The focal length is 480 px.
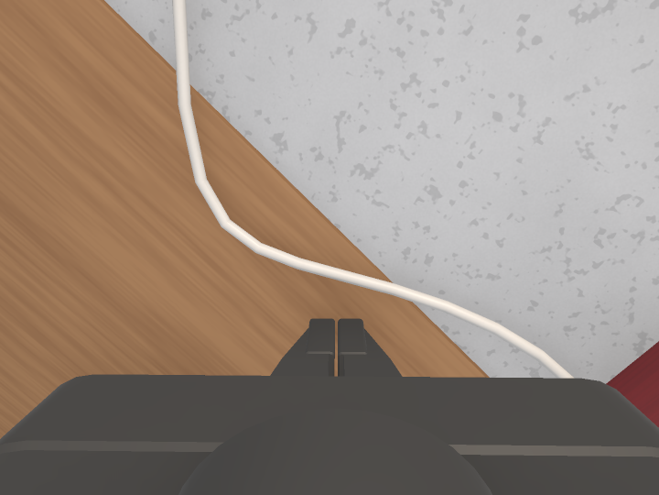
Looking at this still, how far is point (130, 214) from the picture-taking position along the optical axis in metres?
0.17

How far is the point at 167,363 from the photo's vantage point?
191 millimetres

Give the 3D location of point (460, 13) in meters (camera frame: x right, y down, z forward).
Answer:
(0.036, -0.064, 0.133)

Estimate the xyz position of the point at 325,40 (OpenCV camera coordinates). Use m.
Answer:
(-0.001, -0.060, 0.141)

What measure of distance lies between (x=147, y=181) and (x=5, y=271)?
0.250 ft

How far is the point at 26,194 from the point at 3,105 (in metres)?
0.03

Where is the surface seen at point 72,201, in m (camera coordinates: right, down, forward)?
(-0.091, -0.016, 0.172)

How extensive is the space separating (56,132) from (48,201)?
0.085 feet

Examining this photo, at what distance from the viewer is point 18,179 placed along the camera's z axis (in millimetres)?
173

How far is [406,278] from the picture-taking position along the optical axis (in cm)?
16.4

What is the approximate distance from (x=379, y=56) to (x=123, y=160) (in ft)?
0.30

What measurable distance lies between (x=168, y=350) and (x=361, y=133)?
0.367ft

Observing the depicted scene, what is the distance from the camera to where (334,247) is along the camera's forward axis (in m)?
0.16

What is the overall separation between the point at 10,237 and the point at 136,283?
2.03 inches

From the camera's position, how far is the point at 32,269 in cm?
18.6

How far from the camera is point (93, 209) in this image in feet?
0.56

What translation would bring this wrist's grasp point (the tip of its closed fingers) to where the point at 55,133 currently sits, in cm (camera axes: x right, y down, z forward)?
(-9.5, -6.8, -0.6)

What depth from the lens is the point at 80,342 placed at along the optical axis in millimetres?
195

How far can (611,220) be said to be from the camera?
14.5 cm
